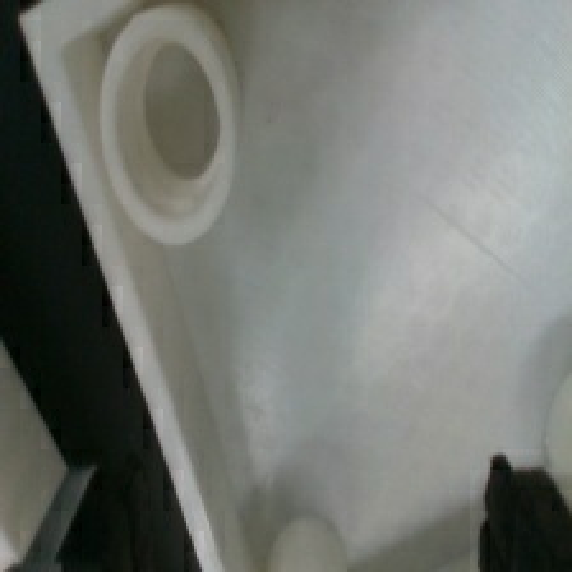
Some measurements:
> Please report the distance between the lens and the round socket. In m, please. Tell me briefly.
The camera sees the round socket at a depth of 0.124 m.
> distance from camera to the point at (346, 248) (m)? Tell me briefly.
From the viewpoint of this photo, the point at (346, 248) is 0.137 m away.
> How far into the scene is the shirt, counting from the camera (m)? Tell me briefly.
I can't find the shirt in this picture.
